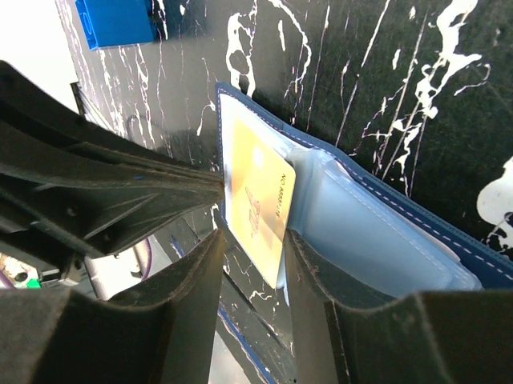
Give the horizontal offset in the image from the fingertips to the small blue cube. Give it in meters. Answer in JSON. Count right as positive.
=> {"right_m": -0.093}
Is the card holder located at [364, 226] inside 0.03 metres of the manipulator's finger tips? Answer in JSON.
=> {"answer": false}
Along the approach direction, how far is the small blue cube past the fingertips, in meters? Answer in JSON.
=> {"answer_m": 0.135}
